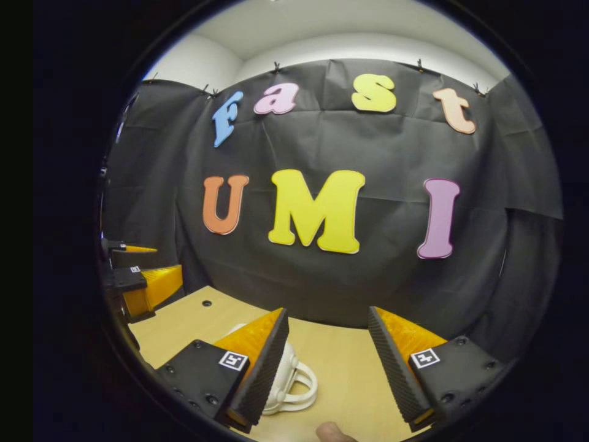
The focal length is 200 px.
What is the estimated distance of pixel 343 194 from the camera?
0.685m

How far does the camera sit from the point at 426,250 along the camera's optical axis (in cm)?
56.7

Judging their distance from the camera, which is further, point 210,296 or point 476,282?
point 210,296

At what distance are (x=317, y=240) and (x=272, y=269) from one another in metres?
0.228

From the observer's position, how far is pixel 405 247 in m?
0.599

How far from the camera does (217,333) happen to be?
1.927 feet

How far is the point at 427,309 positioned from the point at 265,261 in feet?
2.224

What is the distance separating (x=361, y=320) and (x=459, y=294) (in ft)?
1.369

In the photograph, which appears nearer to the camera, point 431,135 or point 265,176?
point 431,135

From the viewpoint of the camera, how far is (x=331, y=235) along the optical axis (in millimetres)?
704

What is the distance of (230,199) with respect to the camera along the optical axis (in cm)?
80.1

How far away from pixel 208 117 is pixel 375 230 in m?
0.980

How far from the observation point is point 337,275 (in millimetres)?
699

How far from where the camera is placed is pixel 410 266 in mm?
598

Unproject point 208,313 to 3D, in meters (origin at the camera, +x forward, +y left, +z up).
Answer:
(0.710, 0.378, -0.422)

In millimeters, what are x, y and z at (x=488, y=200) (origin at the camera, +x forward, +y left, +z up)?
(492, -713, 117)
